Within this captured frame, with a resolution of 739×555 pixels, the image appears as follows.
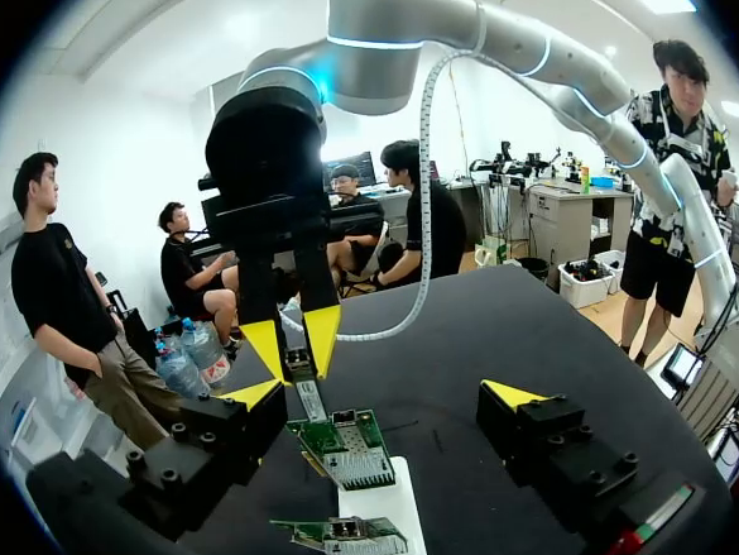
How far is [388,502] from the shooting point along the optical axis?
20.0cm

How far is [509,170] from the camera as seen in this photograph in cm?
174.1

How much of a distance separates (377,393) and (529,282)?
1.406 ft

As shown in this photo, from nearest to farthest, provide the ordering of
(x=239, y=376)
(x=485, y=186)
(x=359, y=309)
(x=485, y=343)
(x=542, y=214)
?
(x=485, y=343)
(x=239, y=376)
(x=359, y=309)
(x=542, y=214)
(x=485, y=186)

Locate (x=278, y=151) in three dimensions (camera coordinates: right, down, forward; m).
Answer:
(-0.050, -0.069, 0.127)

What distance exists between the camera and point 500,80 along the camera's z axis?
2105 mm

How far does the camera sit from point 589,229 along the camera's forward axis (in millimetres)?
1467

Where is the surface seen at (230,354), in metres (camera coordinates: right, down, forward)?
(-0.995, 0.538, 1.655)

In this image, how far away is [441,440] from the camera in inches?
10.42

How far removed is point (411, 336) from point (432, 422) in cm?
18.7

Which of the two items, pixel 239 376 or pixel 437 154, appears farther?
pixel 437 154

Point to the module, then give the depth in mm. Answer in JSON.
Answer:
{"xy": [300, 365], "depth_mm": 134}

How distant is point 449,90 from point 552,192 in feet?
5.522

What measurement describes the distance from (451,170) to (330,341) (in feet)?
9.490

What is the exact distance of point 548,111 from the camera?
6.987 ft

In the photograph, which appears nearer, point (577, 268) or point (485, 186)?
point (577, 268)

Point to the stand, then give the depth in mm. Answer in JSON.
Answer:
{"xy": [399, 510], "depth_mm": 189}

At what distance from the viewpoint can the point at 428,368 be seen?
15.08 inches

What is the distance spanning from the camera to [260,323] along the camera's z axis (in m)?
0.135
